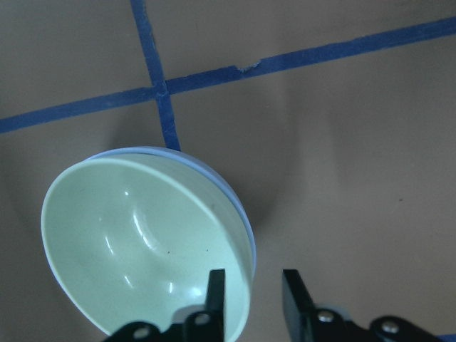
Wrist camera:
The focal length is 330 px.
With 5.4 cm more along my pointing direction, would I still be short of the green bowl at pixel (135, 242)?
yes
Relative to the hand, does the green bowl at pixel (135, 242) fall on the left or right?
left
